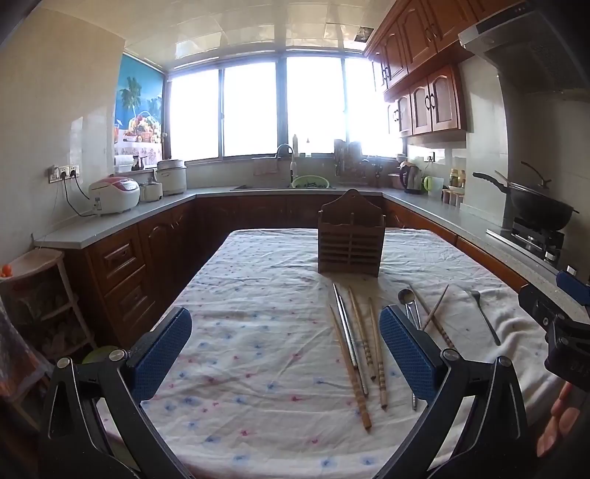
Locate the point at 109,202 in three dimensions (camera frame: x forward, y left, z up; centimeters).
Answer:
(103.1, 101.7, 22.8)

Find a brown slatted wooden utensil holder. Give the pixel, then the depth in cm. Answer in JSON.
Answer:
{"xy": [351, 240], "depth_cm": 48.1}

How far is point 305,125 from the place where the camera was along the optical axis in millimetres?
2150

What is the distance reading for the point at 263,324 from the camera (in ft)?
1.149

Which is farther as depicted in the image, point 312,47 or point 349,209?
point 312,47

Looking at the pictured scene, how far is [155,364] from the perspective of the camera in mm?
69

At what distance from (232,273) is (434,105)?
1.549m

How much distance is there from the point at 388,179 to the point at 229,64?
211.0 cm

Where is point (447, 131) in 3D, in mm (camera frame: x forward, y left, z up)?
(1015, -1013, 684)

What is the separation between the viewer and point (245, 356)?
0.922 ft

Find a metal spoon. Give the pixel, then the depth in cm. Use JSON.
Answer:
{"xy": [406, 296], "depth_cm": 38.2}

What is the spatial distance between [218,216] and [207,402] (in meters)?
1.634

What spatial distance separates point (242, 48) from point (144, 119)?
1277mm

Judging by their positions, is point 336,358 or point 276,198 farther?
point 276,198

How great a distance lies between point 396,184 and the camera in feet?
6.034

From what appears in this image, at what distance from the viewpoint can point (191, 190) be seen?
1.946m

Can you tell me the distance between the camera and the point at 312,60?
1.897 meters

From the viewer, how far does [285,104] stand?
2.084 m

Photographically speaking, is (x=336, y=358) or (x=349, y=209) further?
(x=349, y=209)

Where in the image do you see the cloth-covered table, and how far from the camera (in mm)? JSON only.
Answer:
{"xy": [257, 368], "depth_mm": 262}

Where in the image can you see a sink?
(291, 184)

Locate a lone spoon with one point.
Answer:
[483,317]

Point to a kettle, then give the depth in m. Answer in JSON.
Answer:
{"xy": [411, 178], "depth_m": 1.563}
